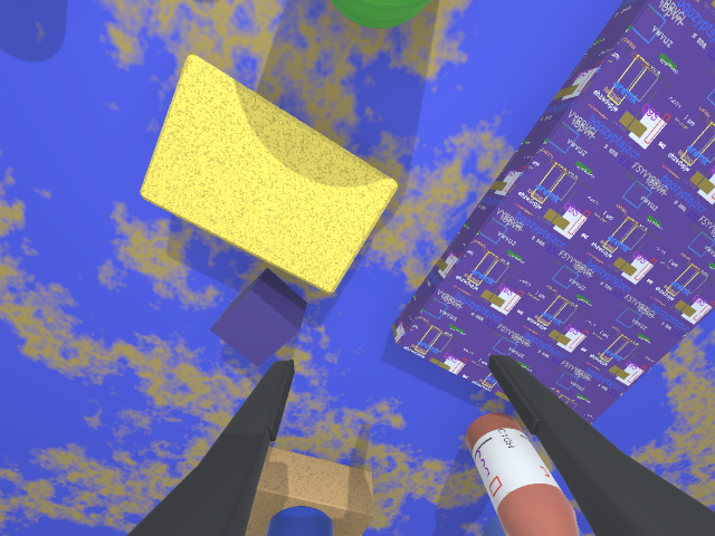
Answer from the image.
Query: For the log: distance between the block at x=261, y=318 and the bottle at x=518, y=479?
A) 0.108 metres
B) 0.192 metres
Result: B) 0.192 metres
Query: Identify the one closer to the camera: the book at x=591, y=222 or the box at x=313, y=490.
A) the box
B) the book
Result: B) the book
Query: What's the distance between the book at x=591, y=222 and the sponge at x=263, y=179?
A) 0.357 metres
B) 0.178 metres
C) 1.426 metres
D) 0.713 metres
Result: B) 0.178 metres
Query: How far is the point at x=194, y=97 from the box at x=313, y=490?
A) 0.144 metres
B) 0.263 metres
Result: B) 0.263 metres
